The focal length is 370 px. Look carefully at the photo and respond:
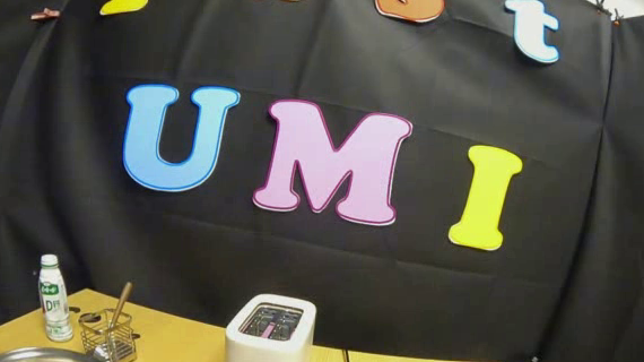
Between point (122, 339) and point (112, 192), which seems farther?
point (112, 192)

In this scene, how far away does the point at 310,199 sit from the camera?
0.928 metres

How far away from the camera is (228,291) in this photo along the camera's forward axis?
0.928 meters

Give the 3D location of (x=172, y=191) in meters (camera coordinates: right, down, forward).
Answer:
(-0.409, 0.020, 0.939)

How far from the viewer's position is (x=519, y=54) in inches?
36.72

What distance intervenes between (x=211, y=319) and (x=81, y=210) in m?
0.522

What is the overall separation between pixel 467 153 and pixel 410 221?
0.845 ft

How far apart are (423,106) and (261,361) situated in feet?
2.575

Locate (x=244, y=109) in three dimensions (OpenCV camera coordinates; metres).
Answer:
(-0.210, -0.220, 0.952)

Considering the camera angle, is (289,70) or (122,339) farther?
(289,70)

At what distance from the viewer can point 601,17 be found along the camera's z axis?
36.27 inches

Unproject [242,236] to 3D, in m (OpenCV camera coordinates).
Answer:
(-0.211, 0.160, 0.934)

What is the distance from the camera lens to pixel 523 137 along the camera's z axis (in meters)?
0.910

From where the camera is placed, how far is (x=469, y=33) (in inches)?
37.38

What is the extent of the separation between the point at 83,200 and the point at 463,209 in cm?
106.5

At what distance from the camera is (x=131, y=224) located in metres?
0.935

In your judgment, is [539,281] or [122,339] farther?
[539,281]

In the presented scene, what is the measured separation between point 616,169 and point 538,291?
0.491 m

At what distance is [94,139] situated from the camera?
0.896 meters

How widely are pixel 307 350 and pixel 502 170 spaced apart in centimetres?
72.2

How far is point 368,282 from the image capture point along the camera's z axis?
2.981 ft
